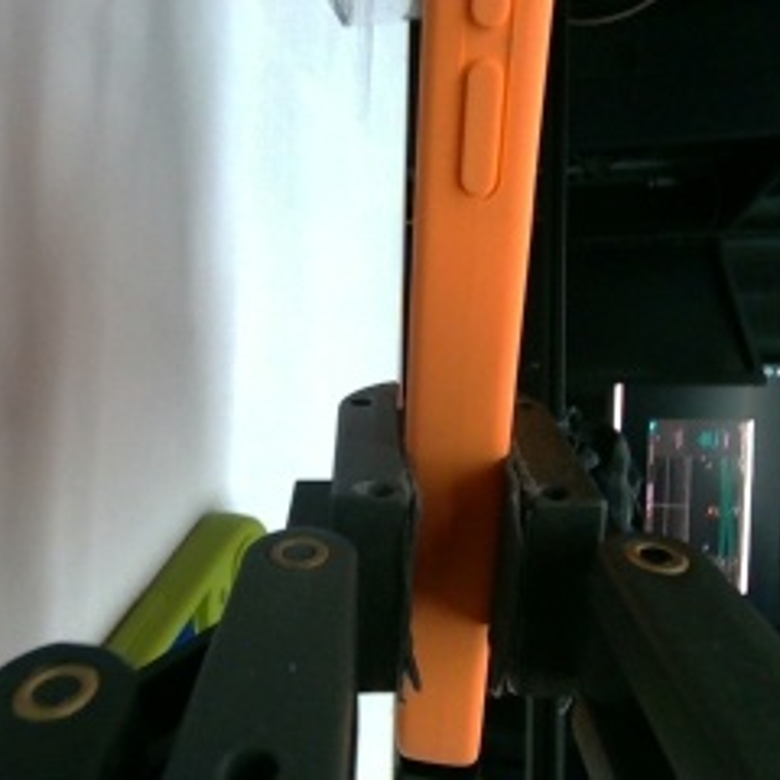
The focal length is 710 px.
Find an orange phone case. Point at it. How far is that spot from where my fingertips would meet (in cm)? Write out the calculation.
Where the fingertips would meet: at (422, 431), depth ≈ 11.2 cm
Orange phone case: at (485, 37), depth ≈ 6.9 cm
Forward = object depth - fingertip depth = 6.9 - 11.2 = -4.3 cm
Right of the fingertips ≈ 0.3 cm
Down from the fingertips ≈ -4.1 cm
Distance = √(forward² + right² + down²) = √((-4.3)² + 0.3² + (-4.1)²) = 5.9 cm
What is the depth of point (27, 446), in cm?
13.7
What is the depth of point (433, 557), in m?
0.085
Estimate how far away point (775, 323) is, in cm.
180.6
